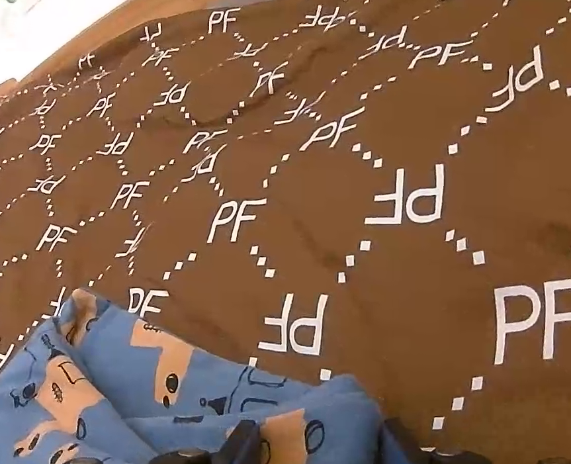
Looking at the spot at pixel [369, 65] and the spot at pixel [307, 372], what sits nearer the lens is the spot at pixel [307, 372].
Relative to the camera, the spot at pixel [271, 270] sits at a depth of 8.6 inches.
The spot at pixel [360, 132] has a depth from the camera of 9.0 inches.
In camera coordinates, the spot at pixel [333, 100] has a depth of 10.9 inches.
